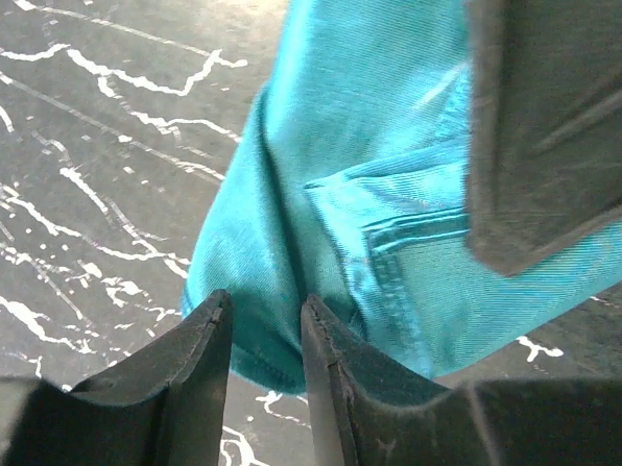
Q: Would a 0.9 inches advance of the TCP along its approach vector fall short of the cloth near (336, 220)?
A: No
Q: I'm aiming for the cloth: left or right from here?
A: right
